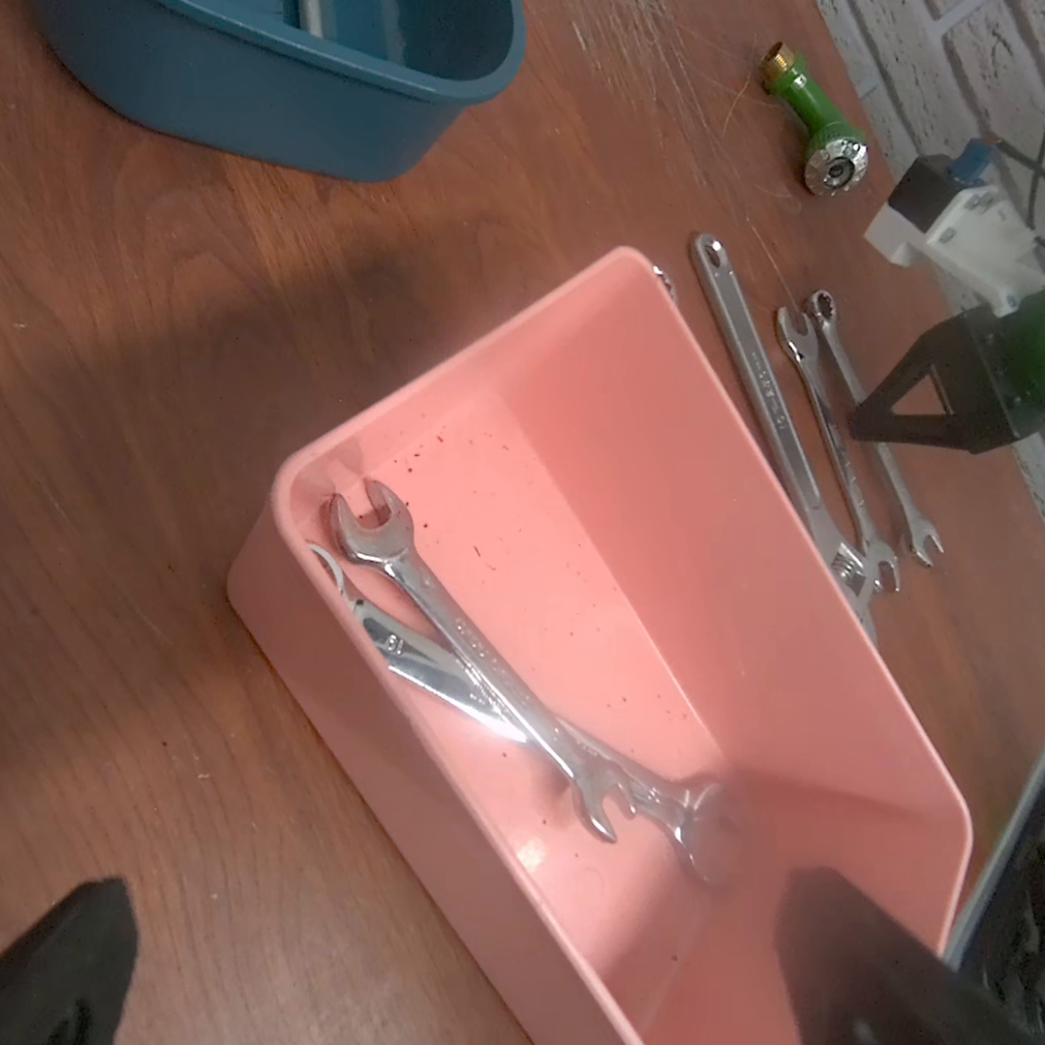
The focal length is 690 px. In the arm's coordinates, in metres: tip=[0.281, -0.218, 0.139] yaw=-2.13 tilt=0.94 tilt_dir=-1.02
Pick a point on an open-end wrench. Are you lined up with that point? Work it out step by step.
Open-end wrench: pixel (378, 547)
Spot straight below the gripper: (237, 818)
Error right in the picture: about 0.037 m
Error up in the picture: about 0.077 m
Picture right, in the arm's axes = (cos(yaw), sin(yaw)) = (cos(-2.13), sin(-2.13)) = (-0.531, -0.848)
Picture up, in the arm's axes = (-sin(yaw), cos(yaw)) = (0.848, -0.531)
Move = error right * picture right + error up * picture up = 0.037 * (-0.531, -0.848) + 0.077 * (0.848, -0.531) = (0.046, -0.072) m
Target = tip + move = (0.281, -0.218) + (0.046, -0.072) = (0.327, -0.290) m
Length of the move = sqrt(0.046^2 + (-0.072)^2) = 0.085 m
Lined up (within 0.02 m)? 0.085 >= 0.02, so no
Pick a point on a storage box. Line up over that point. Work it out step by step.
Storage box: pixel (572, 461)
Spot straight below the gripper: (237, 818)
Error right in the picture: about 0.118 m
Error up in the picture: about 0.121 m
Picture right, in the arm's axes = (cos(yaw), sin(yaw)) = (cos(-2.13), sin(-2.13)) = (-0.531, -0.848)
Picture up, in the arm's axes = (-sin(yaw), cos(yaw)) = (0.848, -0.531)
Move = error right * picture right + error up * picture up = 0.118 * (-0.531, -0.848) + 0.121 * (0.848, -0.531) = (0.040, -0.164) m
Target = tip + move = (0.281, -0.218) + (0.040, -0.164) = (0.321, -0.382) m
Length of the move = sqrt(0.040^2 + (-0.164)^2) = 0.169 m
Already lined up (within 0.02 m)? 0.169 >= 0.02, so no
